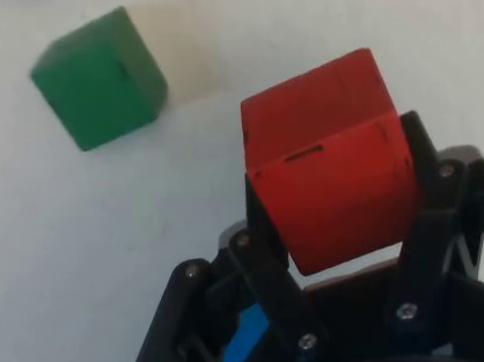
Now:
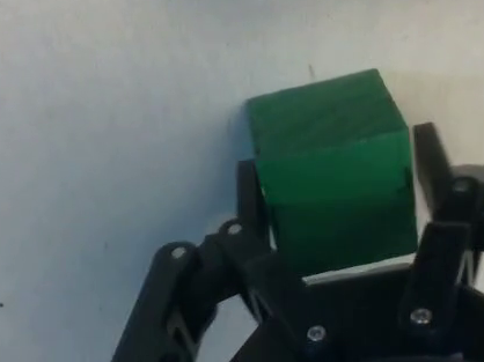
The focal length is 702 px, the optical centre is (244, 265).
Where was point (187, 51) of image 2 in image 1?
[7, 20]
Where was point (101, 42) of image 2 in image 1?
out of view
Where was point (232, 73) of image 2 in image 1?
[39, 28]
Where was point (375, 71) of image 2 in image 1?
[125, 8]
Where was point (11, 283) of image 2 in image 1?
out of view
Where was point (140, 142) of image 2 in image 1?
[3, 85]
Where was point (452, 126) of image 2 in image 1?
[193, 36]
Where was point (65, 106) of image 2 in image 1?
out of view
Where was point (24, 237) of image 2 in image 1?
out of view
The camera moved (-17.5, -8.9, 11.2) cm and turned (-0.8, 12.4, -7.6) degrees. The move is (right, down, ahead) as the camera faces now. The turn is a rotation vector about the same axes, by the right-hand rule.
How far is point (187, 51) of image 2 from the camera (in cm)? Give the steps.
Same point in image 1: (7, 20)
Lens distortion: small
With the camera's turn undone = (7, 20) rotated by (0.8, -12.4, 7.6) degrees = (-139, -59)
Parallax in x = -139 - 187 = -326 px
Pixels from centre = -139 - 244 = -383 px
Depth = (focal length * move right - pixels from centre * move ahead) / parallax = (702 * (-17.5) - (-383) * 11.2) / (-326) = (-12285 - (-4289.6)) / (-326) = -7995.4 / (-326) = 24.5 cm
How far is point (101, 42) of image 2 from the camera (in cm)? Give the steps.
Same point in image 1: out of view, so can't triangulate
Depth by eye: about 24.6 cm
